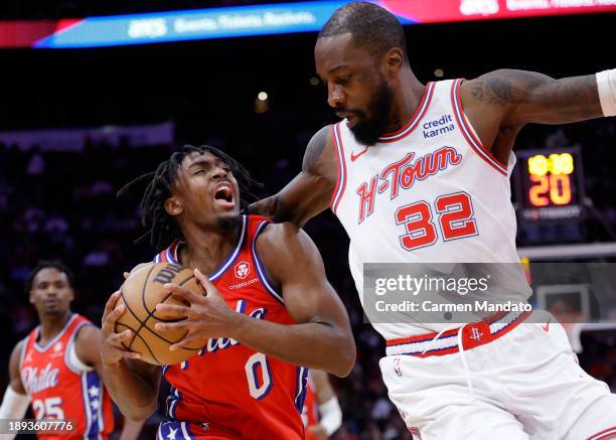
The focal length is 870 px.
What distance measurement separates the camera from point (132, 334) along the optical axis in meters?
3.06

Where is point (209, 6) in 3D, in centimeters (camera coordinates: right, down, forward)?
(-131, -284, 1159)

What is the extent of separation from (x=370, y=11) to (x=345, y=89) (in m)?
0.33

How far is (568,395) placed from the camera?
2689 millimetres

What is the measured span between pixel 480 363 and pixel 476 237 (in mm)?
408

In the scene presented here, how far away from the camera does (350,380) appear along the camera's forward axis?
11.9 m

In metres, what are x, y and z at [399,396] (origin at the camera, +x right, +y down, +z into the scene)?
(0.30, 0.58, 2.89)

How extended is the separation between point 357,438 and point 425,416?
8.73 metres

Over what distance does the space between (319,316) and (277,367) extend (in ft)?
1.11

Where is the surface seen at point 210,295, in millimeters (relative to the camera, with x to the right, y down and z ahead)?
(-329, 256, 2945)

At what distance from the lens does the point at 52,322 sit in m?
6.54

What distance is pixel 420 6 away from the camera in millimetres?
9992

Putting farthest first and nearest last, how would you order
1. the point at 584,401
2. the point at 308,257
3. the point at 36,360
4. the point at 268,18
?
the point at 268,18 → the point at 36,360 → the point at 308,257 → the point at 584,401

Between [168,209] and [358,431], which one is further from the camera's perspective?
[358,431]

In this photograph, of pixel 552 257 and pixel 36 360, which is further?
pixel 552 257

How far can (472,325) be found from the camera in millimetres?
2809

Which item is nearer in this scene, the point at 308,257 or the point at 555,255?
the point at 308,257

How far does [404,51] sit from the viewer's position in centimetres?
316

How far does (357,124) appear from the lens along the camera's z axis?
307 centimetres

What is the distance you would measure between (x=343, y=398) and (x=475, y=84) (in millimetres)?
9045

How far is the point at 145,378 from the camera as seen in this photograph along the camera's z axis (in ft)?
11.7

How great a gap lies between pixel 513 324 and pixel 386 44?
1.07 metres

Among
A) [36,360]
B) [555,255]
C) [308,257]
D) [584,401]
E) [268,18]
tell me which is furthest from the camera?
[268,18]
